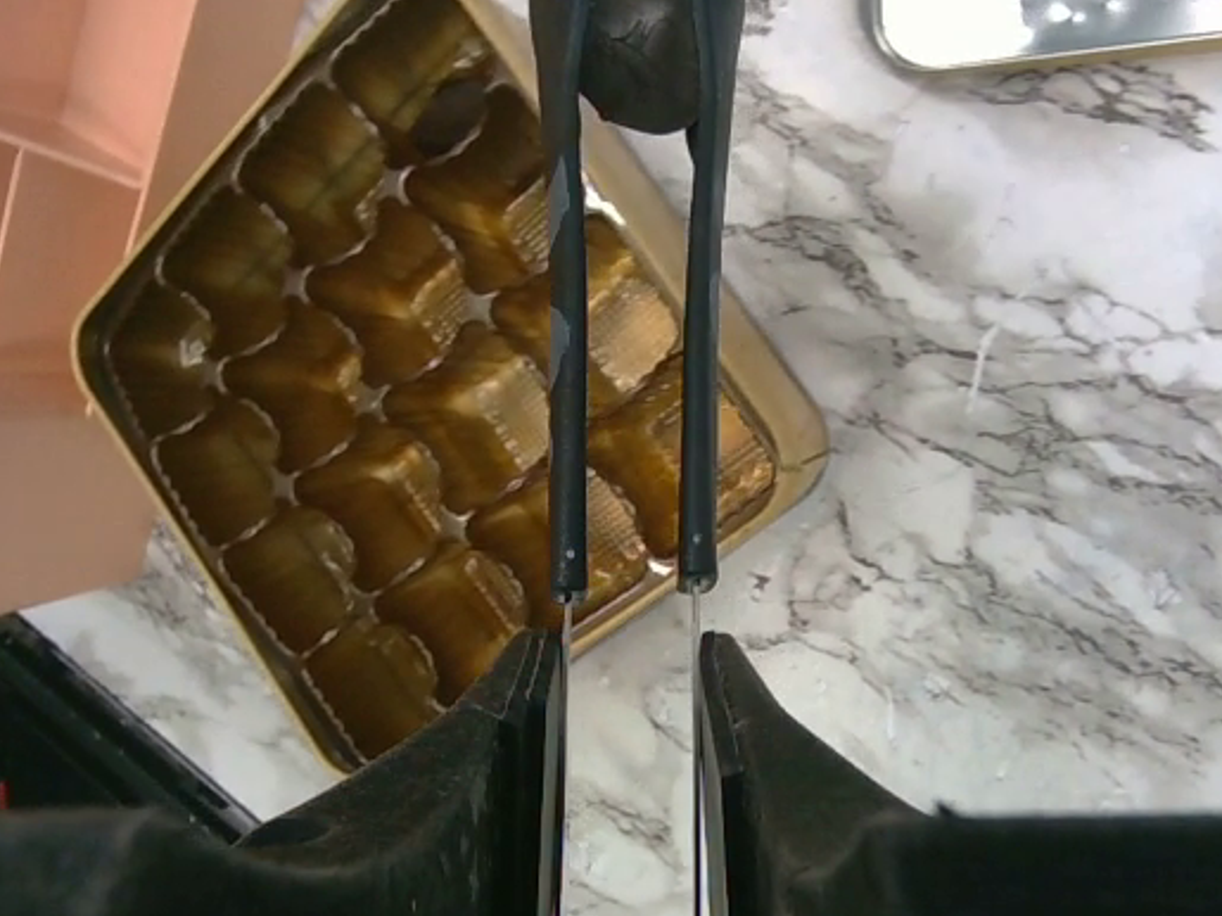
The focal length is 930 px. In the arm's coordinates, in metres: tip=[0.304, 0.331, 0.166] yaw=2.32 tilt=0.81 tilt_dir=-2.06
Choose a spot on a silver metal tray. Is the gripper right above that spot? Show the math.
Silver metal tray: at (945, 13)
Going straight down, the gripper lands at: (815, 538)
Error right in the picture: about 0.038 m
Error up in the picture: about 0.146 m
Picture right, in the arm's axes = (cos(yaw), sin(yaw)) = (cos(2.32), sin(2.32)) = (-0.681, 0.732)
Picture up, in the arm's axes = (-sin(yaw), cos(yaw)) = (-0.732, -0.681)
Move = error right * picture right + error up * picture up = 0.038 * (-0.681, 0.732) + 0.146 * (-0.732, -0.681) = (-0.133, -0.072) m
Goal = tip + move = (0.304, 0.331) + (-0.133, -0.072) = (0.171, 0.259) m
Length of the move = sqrt((-0.133)^2 + (-0.072)^2) = 0.151 m
Lined up (within 0.02 m)? 0.151 >= 0.02, so no
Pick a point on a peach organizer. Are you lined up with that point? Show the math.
Peach organizer: at (77, 84)
Going straight down, the gripper lands at: (815, 538)
Error right in the picture: about -0.250 m
Error up in the picture: about 0.159 m
Picture right, in the arm's axes = (cos(yaw), sin(yaw)) = (cos(2.32), sin(2.32)) = (-0.681, 0.732)
Picture up, in the arm's axes = (-sin(yaw), cos(yaw)) = (-0.732, -0.681)
Move = error right * picture right + error up * picture up = -0.250 * (-0.681, 0.732) + 0.159 * (-0.732, -0.681) = (0.054, -0.291) m
Goal = tip + move = (0.304, 0.331) + (0.054, -0.291) = (0.358, 0.040) m
Length of the move = sqrt(0.054^2 + (-0.291)^2) = 0.296 m
Lined up (within 0.02 m)? 0.296 >= 0.02, so no
